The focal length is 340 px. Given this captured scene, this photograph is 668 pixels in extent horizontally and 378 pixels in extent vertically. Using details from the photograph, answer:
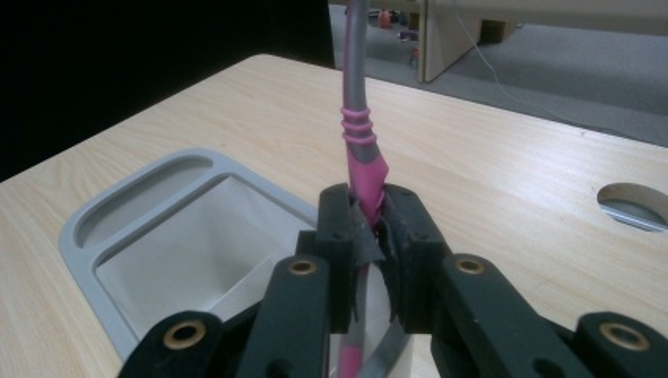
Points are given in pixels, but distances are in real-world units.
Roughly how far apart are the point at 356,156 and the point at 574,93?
1755mm

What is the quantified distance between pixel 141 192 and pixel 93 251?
42 millimetres

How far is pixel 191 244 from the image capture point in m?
0.176

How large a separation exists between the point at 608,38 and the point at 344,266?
7.744 ft

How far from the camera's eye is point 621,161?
0.287 metres

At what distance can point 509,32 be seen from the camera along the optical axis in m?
1.934

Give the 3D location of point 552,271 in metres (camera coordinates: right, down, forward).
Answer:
(0.144, 0.055, 0.224)

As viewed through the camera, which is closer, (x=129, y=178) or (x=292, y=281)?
(x=292, y=281)

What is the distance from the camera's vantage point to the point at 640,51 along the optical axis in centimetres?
163.3

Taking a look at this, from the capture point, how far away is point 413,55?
1893mm

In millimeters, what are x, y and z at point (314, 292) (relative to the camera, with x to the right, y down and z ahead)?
(-3, 18, 61)

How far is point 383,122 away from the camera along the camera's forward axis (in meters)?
0.379

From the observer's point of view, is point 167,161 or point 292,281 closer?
point 292,281

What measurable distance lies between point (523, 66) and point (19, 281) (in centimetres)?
196.1

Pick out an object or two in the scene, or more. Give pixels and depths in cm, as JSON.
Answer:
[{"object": "holder", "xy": [87, 237], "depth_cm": 14.8}, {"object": "toothbrush", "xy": [364, 169], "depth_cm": 9.1}]

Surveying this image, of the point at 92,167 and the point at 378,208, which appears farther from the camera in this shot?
the point at 92,167

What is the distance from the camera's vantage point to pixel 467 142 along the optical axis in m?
0.333

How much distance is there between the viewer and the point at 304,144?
36.8 cm
